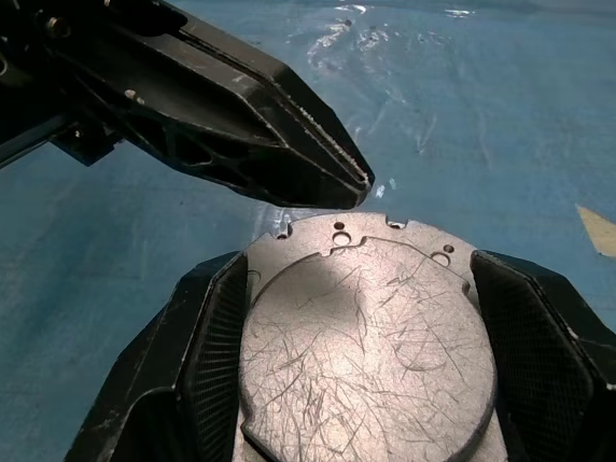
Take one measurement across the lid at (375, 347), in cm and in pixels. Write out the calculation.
True size: about 4.7 cm
Edge pixels: (241, 347), (490, 347)
Size in pixels = 490 - 241 = 249 px
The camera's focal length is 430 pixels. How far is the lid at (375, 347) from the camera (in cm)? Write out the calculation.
Depth = focal length * true size / size in pixels = 430 * 4.7 / 249 = 8.1 cm
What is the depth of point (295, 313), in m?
0.086
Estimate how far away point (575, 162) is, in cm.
19.3
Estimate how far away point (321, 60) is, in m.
0.242
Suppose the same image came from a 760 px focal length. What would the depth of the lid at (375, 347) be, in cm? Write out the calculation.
Depth = focal length * true size / size in pixels = 760 * 4.7 / 249 = 14.3 cm
